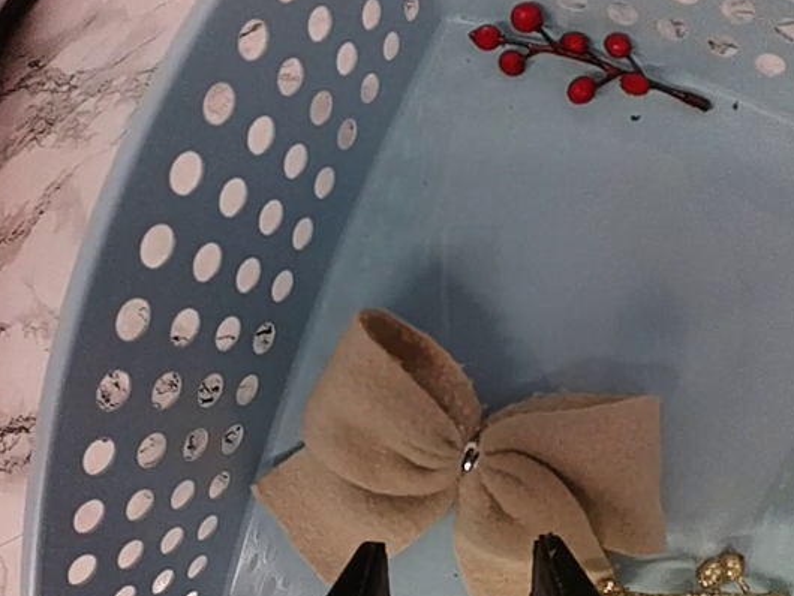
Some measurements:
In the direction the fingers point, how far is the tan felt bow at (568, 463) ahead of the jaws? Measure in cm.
2.7cm.
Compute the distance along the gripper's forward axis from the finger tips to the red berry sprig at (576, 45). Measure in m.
0.095m.
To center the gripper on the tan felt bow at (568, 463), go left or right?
Right.
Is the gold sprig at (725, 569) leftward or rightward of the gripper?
Right.
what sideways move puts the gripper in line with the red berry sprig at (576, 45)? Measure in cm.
Right by 3.5cm.
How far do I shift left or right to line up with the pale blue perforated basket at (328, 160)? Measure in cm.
Left by 3.4cm.
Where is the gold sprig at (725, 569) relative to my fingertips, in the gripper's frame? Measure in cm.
Right by 7.3cm, then down by 2.7cm, then forward by 0.9cm.
